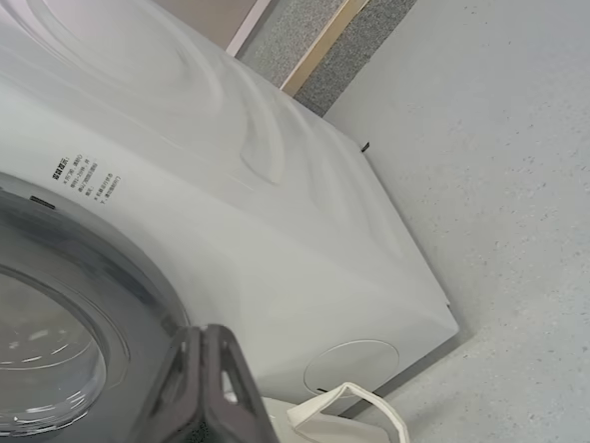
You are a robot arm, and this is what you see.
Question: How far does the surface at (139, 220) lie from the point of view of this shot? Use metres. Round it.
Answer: Roughly 0.40m.

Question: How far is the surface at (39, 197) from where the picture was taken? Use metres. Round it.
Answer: About 0.36m from the camera.

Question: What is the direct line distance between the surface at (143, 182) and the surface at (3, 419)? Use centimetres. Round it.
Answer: About 43cm.

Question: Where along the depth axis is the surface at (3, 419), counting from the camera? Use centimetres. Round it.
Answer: I'd estimate 57cm.

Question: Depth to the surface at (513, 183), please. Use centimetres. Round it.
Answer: The surface at (513, 183) sits about 67cm away.

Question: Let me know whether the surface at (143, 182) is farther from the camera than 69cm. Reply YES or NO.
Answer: NO

